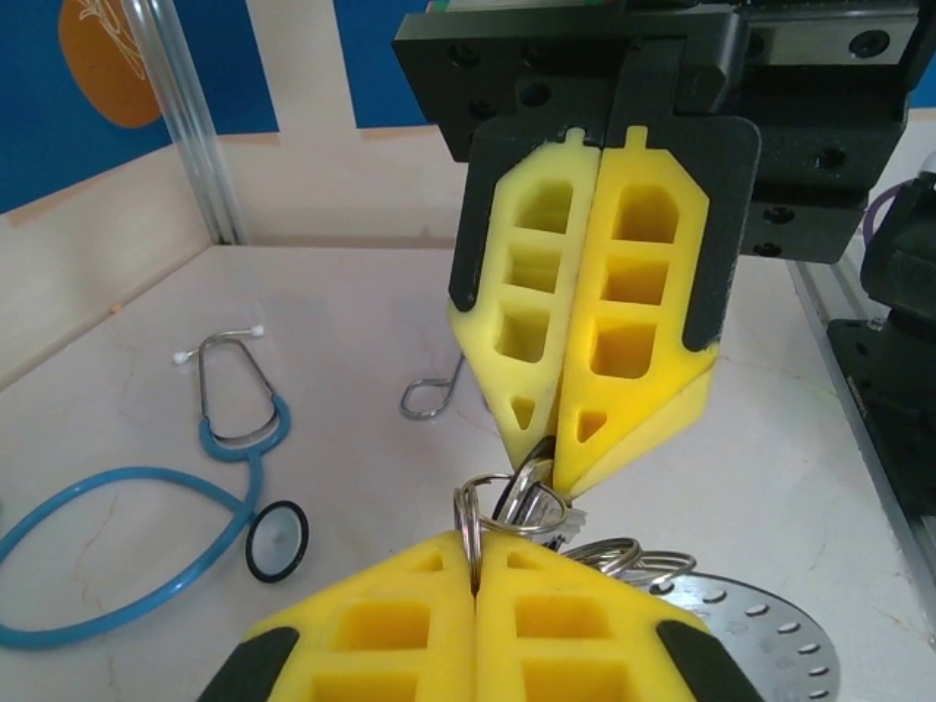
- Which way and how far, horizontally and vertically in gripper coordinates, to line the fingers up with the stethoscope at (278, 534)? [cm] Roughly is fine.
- Go 12 cm to the left and 18 cm down.
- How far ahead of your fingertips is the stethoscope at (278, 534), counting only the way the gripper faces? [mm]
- Something like 192 mm.
